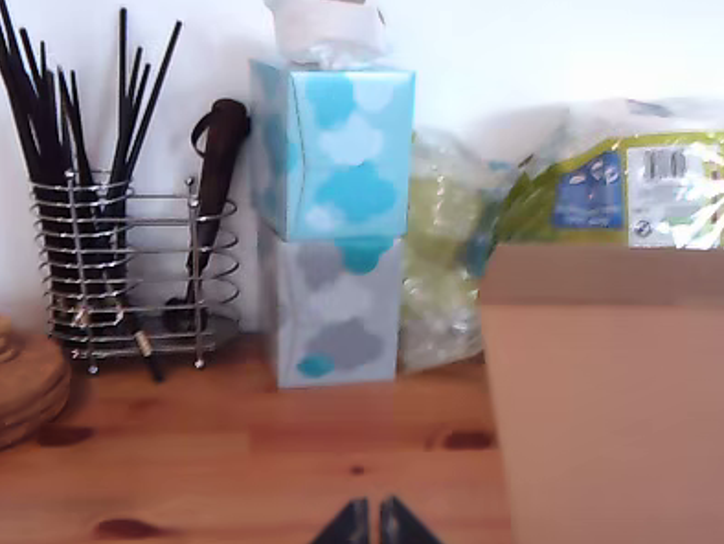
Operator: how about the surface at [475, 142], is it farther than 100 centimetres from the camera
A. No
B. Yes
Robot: A
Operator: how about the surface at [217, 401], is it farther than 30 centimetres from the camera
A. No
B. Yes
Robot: B
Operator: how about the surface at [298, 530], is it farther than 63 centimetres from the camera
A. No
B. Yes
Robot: A
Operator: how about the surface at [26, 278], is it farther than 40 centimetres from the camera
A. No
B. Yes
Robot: B
